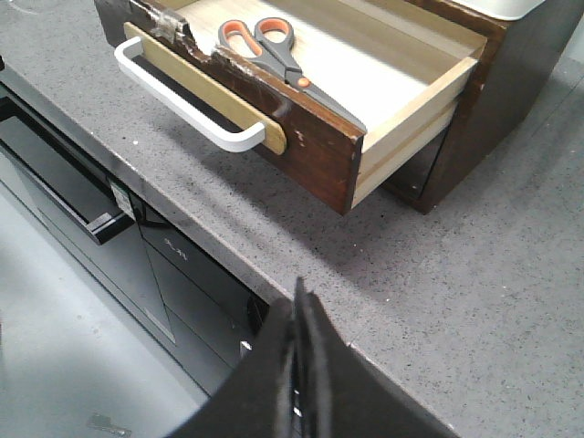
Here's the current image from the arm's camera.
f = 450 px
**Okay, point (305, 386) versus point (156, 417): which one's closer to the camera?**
Point (305, 386)

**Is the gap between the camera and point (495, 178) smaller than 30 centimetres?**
No

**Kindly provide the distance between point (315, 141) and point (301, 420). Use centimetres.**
22.3 centimetres

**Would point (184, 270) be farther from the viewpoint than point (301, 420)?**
Yes

